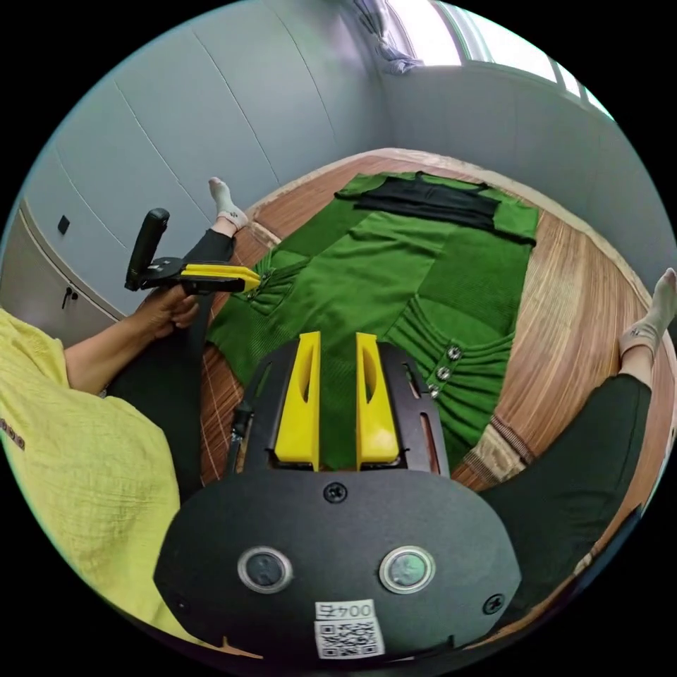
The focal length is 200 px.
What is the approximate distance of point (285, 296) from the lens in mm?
344

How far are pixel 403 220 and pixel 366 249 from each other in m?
0.132

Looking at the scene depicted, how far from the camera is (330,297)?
12.50 inches

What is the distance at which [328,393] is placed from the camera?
25.2 cm

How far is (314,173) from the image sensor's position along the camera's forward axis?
24.51 inches

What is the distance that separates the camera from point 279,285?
14.19 inches

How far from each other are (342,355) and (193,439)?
311 millimetres

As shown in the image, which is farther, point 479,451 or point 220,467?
point 220,467

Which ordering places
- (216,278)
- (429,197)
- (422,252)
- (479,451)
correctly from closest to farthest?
(479,451)
(216,278)
(422,252)
(429,197)

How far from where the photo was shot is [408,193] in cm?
41.4

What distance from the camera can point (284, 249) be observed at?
0.419 m

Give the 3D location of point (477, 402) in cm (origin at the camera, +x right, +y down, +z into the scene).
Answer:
(16.0, 6.9, 19.0)

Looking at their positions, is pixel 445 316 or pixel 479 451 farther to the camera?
pixel 445 316

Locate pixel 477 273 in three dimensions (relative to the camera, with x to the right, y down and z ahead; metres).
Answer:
(0.232, -0.118, 0.274)

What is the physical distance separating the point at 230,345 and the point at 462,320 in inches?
15.69

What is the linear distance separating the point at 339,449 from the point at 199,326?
0.384m

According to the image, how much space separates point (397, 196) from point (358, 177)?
0.695ft

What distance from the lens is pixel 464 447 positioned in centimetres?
17.1

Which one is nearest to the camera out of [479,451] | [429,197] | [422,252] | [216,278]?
[479,451]

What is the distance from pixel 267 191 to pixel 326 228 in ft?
3.626

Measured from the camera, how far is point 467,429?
0.177m

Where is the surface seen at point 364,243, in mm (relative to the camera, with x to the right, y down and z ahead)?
(48, -201, 366)

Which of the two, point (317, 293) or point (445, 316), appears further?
point (317, 293)
